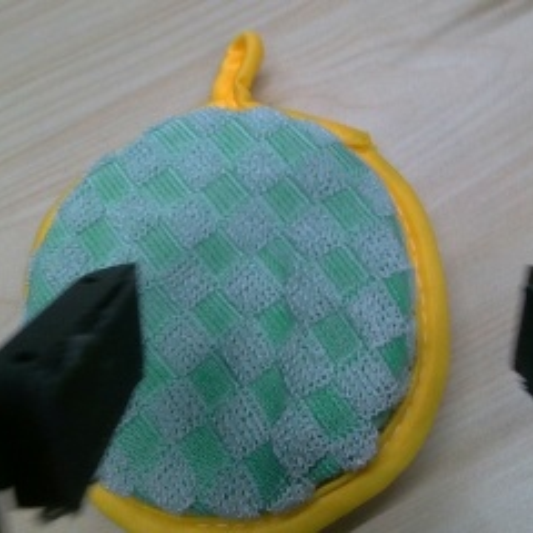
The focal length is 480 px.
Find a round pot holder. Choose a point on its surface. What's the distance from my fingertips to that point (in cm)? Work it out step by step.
Where the fingertips would meet: at (327, 298), depth ≈ 11.4 cm
Round pot holder: at (260, 216), depth ≈ 12.0 cm
Forward = object depth - fingertip depth = 12.0 - 11.4 = 0.6 cm
Right of the fingertips ≈ -1.6 cm
Down from the fingertips ≈ -2.0 cm
Distance = √(forward² + right² + down²) = √(0.6² + (-1.6)² + (-2.0)²) = 2.6 cm
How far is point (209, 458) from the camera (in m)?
0.110
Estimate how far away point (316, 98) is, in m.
0.165
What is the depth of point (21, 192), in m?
0.169
